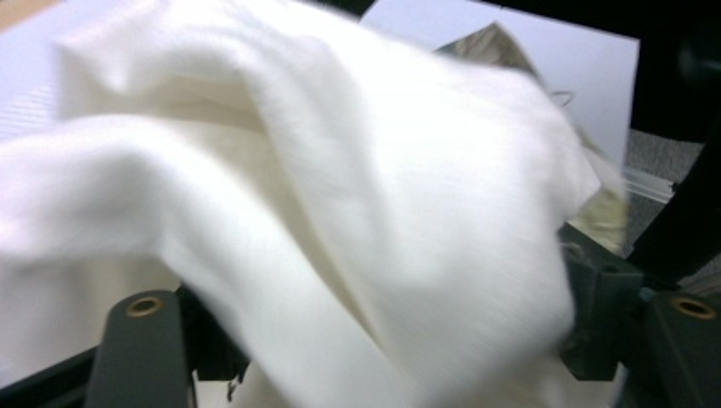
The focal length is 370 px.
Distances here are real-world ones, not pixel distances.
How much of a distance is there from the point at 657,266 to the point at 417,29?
0.38 meters

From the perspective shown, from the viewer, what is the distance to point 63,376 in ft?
0.21

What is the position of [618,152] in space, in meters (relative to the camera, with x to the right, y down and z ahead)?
(0.192, -0.039, 0.273)

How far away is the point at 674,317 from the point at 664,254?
1.499ft

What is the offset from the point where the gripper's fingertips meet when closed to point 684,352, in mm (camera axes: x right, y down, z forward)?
(38, 14, -60)

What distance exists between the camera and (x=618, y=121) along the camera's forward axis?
293mm

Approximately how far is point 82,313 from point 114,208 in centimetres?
13.9

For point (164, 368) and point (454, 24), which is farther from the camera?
point (454, 24)

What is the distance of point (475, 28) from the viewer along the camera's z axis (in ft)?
1.19

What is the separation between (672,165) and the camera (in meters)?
1.40

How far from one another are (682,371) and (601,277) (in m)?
0.02

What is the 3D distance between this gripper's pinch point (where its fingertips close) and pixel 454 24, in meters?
0.32

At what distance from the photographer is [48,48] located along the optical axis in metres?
0.30

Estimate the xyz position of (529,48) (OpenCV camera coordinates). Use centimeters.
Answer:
(16.0, -14.8, 34.7)

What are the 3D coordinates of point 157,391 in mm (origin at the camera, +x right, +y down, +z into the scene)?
(-28, 25, 50)

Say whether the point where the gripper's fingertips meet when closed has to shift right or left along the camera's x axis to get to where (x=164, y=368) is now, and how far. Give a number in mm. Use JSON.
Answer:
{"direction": "left", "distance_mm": 38}

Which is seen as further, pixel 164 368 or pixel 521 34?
pixel 521 34

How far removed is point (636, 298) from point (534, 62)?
1.044 feet

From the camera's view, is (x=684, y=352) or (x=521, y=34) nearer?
(x=684, y=352)

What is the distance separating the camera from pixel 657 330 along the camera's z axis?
5.9 centimetres

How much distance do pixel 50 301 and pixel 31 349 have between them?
23 mm

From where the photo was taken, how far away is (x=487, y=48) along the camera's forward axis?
13.25 inches

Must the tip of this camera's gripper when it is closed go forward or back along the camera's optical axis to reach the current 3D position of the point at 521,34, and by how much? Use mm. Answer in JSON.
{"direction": "forward", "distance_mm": 246}

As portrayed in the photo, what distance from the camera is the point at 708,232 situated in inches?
14.39

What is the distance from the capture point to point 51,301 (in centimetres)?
18.5
